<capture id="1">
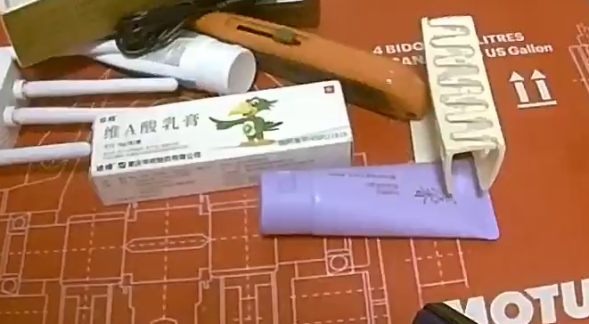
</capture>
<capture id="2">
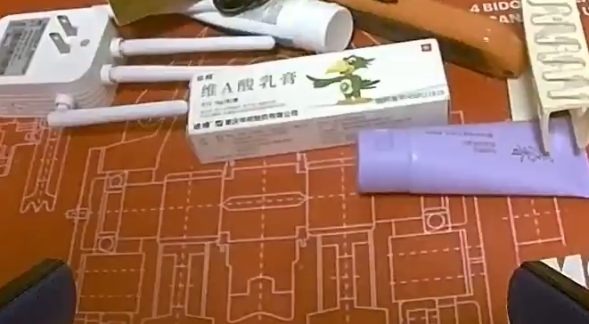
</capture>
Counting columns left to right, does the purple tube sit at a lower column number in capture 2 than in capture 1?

no

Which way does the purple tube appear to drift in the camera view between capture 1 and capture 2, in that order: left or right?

right

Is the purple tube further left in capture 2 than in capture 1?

no

